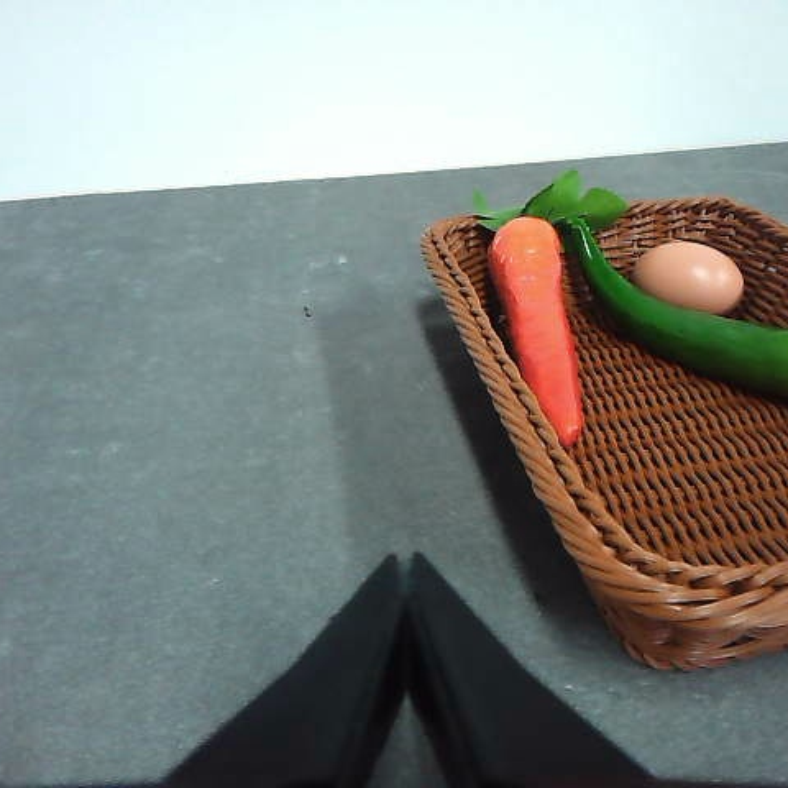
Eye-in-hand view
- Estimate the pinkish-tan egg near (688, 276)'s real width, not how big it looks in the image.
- 5.8 cm
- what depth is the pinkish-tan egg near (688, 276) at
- 40.5 cm
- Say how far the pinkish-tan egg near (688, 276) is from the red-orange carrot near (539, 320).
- 10.5 cm
